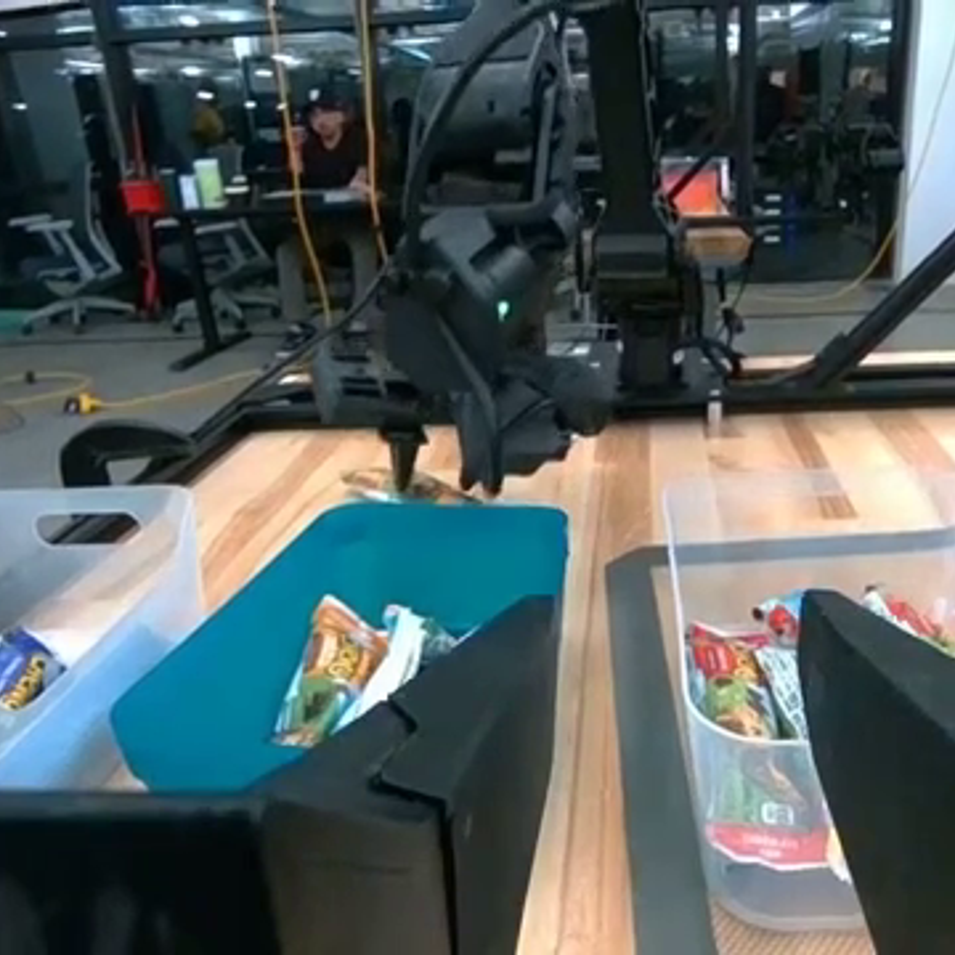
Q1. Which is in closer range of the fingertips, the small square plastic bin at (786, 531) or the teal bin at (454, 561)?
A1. teal bin

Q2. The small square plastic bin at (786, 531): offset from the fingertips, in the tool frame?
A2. right 96 mm, down 146 mm, forward 379 mm

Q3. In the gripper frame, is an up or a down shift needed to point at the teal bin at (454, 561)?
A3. down

